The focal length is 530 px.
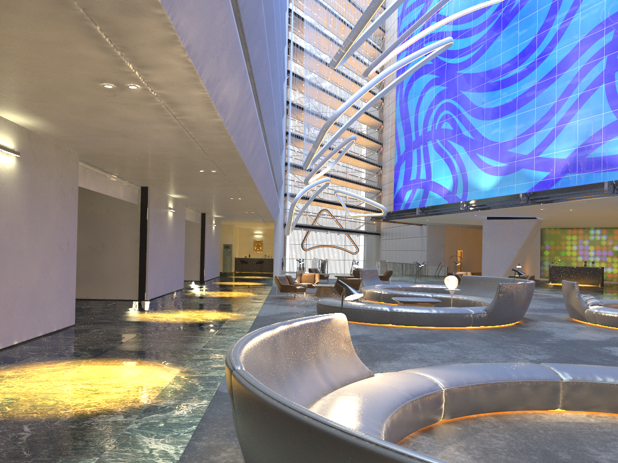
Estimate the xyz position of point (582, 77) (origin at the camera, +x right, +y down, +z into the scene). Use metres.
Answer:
(12.79, -8.08, 25.05)

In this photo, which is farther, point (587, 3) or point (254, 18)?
point (587, 3)

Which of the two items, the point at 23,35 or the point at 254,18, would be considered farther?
the point at 254,18

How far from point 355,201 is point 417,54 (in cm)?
3024

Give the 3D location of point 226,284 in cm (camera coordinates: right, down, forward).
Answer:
(-385, 161, 2498)

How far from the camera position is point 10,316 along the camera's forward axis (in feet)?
26.9

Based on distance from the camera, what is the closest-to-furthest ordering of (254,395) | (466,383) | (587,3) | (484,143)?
(254,395) → (466,383) → (587,3) → (484,143)

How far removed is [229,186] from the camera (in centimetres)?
1578

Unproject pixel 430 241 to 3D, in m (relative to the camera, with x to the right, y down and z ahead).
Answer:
(10.69, -0.73, 47.01)

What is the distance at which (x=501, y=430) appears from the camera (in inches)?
187

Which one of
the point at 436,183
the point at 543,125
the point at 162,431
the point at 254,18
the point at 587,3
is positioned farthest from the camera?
the point at 436,183

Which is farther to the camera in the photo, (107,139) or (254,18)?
(254,18)

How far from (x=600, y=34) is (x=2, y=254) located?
25.9 m

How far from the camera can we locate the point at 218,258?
31.5 m

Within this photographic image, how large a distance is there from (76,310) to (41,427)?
9.21m

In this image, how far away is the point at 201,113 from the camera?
7438 millimetres

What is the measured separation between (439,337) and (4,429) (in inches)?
295

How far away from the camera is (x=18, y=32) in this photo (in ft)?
15.6

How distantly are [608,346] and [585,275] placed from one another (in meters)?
25.9

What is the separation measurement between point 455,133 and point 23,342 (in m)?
30.9

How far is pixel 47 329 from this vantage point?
9478 millimetres

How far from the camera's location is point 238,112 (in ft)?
28.0

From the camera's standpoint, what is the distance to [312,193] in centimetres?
4866
